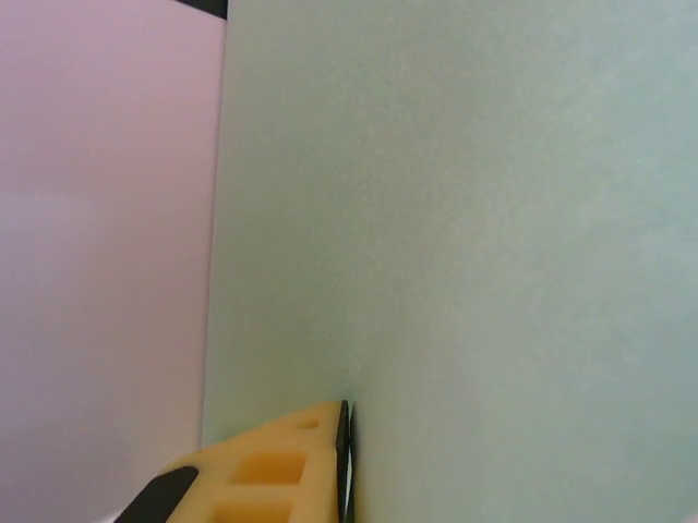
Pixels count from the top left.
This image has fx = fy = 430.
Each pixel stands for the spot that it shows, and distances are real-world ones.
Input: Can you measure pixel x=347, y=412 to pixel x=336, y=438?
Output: 1.2 centimeters
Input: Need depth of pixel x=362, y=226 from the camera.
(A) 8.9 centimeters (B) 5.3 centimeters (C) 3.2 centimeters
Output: A
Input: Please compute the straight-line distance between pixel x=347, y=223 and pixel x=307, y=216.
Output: 1.0 centimeters
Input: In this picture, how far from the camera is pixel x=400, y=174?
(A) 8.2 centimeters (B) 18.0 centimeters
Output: A
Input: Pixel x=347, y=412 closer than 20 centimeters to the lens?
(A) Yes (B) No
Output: A
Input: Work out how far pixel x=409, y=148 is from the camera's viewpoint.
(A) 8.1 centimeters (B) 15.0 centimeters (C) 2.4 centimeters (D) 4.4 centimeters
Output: A
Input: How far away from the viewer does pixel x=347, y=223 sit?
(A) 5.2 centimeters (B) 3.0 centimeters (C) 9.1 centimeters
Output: C
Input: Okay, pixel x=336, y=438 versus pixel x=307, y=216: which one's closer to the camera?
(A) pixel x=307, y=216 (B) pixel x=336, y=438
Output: B
